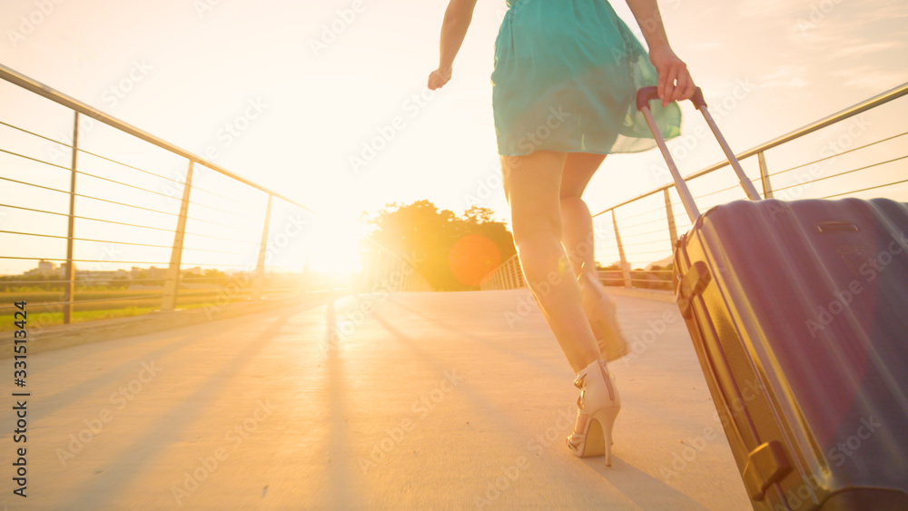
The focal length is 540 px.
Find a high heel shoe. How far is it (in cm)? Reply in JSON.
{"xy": [595, 412], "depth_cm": 110.3}
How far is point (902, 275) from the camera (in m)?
0.780
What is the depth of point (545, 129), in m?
1.203
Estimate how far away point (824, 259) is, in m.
0.798
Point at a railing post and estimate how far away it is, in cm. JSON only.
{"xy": [70, 235], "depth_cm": 255.4}
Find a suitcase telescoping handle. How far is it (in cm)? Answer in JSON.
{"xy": [676, 176], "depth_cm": 104.0}
